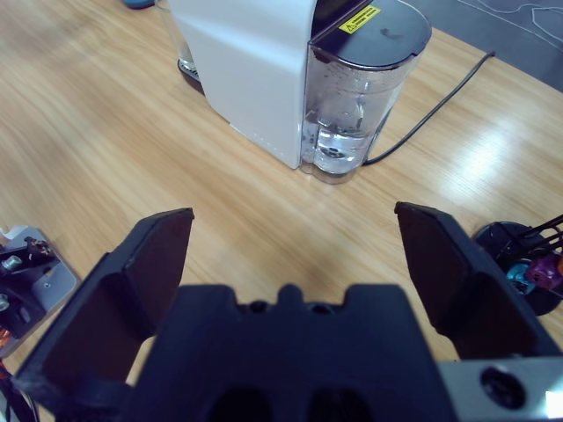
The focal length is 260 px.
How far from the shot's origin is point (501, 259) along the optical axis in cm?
28.6

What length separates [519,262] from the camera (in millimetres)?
265

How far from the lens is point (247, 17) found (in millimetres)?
220

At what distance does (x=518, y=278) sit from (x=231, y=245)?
30.4 centimetres

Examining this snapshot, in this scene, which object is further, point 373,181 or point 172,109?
point 172,109

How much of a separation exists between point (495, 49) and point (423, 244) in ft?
7.332

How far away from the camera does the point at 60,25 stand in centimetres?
48.7

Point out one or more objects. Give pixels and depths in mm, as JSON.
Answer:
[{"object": "unreadable yellow label", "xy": [362, 15], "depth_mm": 216}]

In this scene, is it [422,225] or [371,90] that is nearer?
[422,225]

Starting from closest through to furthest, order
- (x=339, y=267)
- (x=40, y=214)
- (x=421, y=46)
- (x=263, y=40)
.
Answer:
1. (x=421, y=46)
2. (x=263, y=40)
3. (x=339, y=267)
4. (x=40, y=214)

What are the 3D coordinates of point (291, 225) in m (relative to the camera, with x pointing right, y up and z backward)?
(0.004, -0.002, -0.320)

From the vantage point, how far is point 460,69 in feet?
1.435

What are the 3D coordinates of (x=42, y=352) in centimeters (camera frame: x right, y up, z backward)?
(-5.1, -2.7, -5.2)

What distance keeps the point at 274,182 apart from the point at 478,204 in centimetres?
26.5

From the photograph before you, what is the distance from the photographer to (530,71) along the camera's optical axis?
151.6 centimetres

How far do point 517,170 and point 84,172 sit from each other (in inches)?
23.25

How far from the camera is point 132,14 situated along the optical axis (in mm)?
496

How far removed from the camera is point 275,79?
0.247 meters
